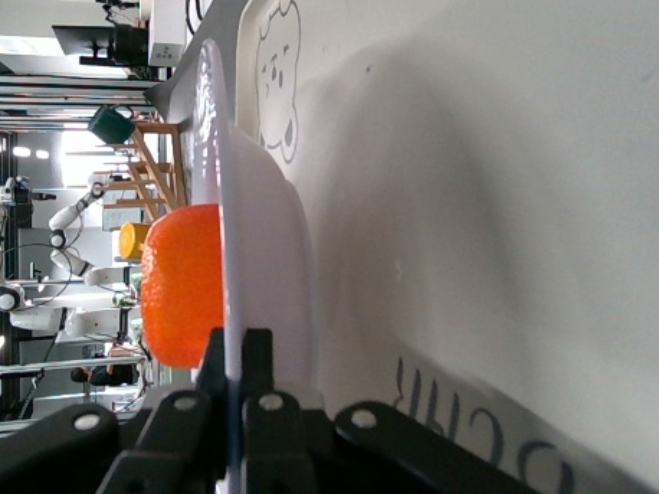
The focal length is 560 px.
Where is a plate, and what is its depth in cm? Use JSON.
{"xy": [269, 278], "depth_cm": 16.6}
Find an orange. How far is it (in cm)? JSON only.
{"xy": [180, 262], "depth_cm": 19.6}
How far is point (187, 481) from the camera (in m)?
0.092
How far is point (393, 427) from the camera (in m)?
0.107
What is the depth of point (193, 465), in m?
0.097
